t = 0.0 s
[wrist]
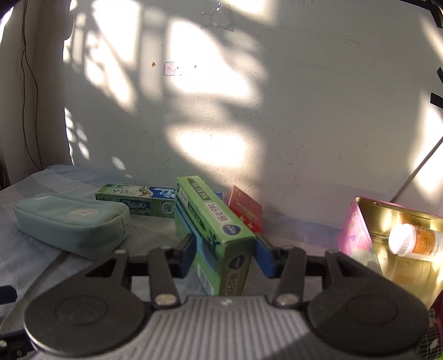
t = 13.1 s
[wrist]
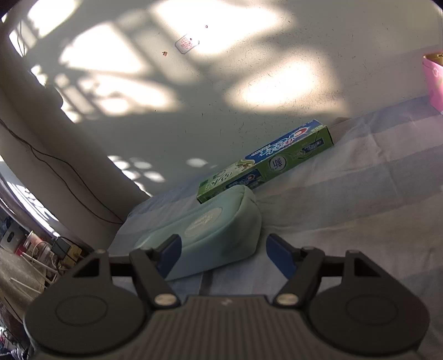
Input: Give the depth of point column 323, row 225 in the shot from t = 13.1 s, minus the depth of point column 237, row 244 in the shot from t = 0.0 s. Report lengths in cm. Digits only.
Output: 3.7
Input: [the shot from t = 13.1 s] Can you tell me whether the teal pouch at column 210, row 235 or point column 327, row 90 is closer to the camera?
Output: teal pouch at column 210, row 235
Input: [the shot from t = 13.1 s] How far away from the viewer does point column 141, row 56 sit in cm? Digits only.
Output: 26.1
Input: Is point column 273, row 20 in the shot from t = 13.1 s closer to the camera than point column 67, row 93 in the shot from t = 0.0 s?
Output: yes
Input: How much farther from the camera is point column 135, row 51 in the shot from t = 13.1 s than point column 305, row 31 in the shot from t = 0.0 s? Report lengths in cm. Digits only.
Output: 5.0
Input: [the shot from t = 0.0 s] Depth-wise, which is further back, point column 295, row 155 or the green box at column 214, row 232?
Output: point column 295, row 155
